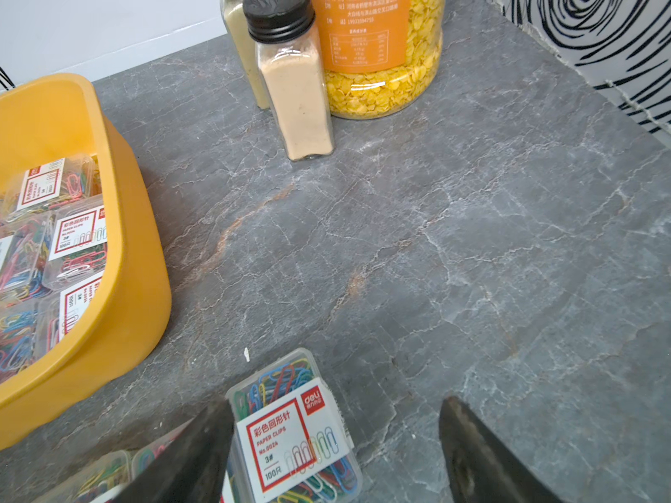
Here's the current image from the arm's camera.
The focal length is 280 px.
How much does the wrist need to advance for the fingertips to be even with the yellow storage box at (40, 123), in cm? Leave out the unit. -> 19.8
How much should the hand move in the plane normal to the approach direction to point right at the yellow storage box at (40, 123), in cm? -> 25.6 left; 7.2 up
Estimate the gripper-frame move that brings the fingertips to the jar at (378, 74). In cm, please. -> 3.2 right; 10.5 up; 19.7 forward
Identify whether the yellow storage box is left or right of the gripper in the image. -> left
